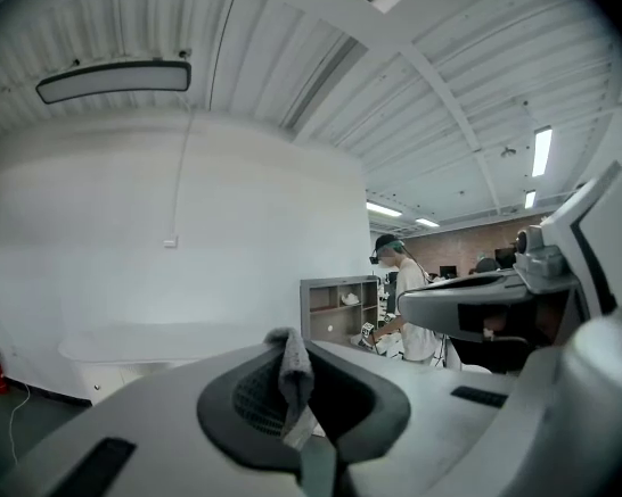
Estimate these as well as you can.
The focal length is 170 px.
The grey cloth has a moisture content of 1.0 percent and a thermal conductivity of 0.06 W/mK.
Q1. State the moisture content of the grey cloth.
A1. The moisture content of the grey cloth is 1.0 percent.

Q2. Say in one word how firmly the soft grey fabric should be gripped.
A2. gently

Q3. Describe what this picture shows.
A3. A wide-angle view of a white-walled room shows a grey cloth at a robot's gripper, with a person in a light shirt and headgear standing near a shelf and a large pale machine on the right.

Q4. Say how far the surface at (400, 188) is from the cloth @ (296, 377).
A4. approx. 12.1 feet

Q5. What's the length of the vector from the surface at (166, 321) to the surface at (333, 339)?
A5. approx. 4.9 feet

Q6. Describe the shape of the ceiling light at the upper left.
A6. long, narrow rectangle

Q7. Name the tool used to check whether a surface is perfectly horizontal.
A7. a spirit level

